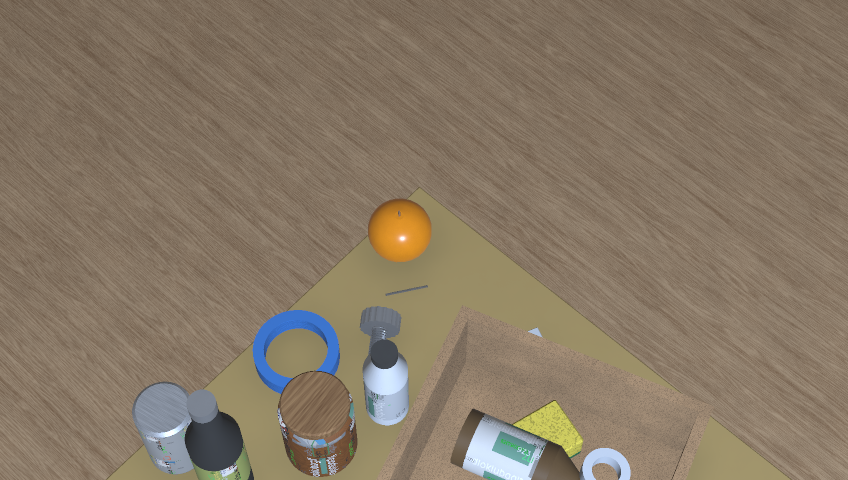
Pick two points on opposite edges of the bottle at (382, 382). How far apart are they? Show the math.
Real span: about 4.8 cm
Opposite edges: (364, 383), (407, 381)
Span in pixels = sqrt((407 - 364)^2 + (383 - 381)^2) = 43 px
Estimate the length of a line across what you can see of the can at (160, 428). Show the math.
Real span: about 5.4 cm
Opposite edges: (137, 429), (187, 427)
Span in pixels = sqrt((187 - 137)^2 + (429 - 427)^2) = 50 px
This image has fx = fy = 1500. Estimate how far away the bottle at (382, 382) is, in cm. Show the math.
Depth = focal length * real span / span in pixels = 1500 * 4.8 / 43 = 167.4 cm
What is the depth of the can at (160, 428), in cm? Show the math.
Depth = focal length * real span / span in pixels = 1500 * 5.4 / 50 = 162.0 cm
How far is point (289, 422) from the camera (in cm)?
161.8
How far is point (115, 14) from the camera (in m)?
2.879
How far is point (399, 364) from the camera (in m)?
1.651
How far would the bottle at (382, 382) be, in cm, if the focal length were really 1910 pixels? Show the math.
Depth = focal length * real span / span in pixels = 1910 * 4.8 / 43 = 213.2 cm
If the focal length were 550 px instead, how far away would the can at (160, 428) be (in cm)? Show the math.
Depth = focal length * real span / span in pixels = 550 * 5.4 / 50 = 59.4 cm
